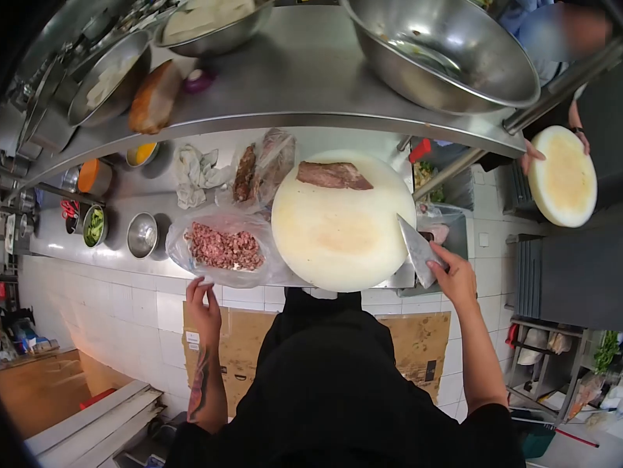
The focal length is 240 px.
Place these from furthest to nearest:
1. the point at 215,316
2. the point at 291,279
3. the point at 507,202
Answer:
the point at 507,202
the point at 291,279
the point at 215,316

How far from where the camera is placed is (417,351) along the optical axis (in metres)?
1.34

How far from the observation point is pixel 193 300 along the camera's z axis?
0.52 meters

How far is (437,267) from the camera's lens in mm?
499

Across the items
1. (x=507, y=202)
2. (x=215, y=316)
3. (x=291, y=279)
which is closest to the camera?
(x=215, y=316)

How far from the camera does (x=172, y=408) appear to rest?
4.026 ft

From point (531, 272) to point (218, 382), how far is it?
1.73 meters

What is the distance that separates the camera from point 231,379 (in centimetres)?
134.8

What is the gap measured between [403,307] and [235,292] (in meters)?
1.11

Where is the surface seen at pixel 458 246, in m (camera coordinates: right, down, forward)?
(0.652, 0.052, 0.930)

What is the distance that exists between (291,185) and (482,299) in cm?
168.1

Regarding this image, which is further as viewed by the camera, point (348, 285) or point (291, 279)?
point (291, 279)

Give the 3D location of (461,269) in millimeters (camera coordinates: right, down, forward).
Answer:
(316, 75, 433)

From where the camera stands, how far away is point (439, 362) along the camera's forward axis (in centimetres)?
129.9

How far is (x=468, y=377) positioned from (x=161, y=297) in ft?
5.70

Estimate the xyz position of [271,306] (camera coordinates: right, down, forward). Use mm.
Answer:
(-257, 447, 1444)

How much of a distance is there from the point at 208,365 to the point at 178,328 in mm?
1222

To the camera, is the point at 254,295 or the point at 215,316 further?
the point at 254,295

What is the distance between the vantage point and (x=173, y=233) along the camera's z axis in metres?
0.58

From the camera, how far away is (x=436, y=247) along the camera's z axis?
0.50 metres

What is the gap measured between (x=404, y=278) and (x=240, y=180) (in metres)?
0.63

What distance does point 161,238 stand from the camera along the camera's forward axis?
68.5cm
